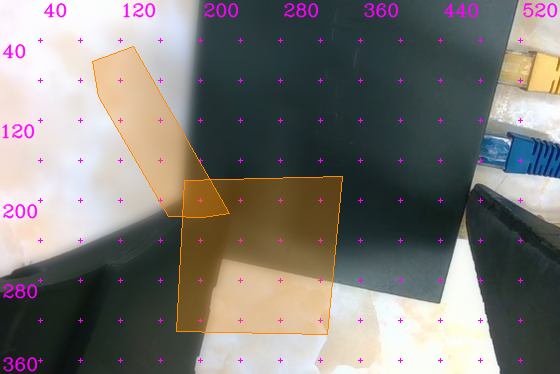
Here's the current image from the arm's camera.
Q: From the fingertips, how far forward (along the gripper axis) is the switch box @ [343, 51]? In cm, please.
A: 2.9 cm
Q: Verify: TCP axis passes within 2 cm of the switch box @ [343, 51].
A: no
